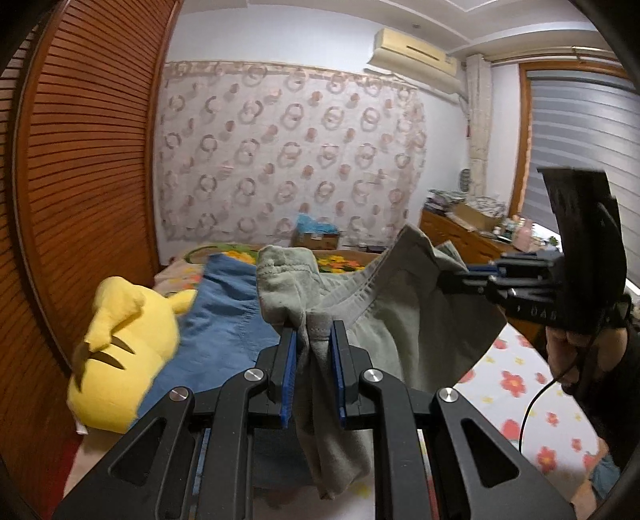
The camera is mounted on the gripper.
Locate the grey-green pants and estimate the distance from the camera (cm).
(x=400, y=320), 15 cm
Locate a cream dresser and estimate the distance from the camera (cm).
no cream dresser in view
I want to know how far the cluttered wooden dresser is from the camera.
153 cm
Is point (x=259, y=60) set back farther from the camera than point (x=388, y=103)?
nope
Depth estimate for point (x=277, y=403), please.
7 cm
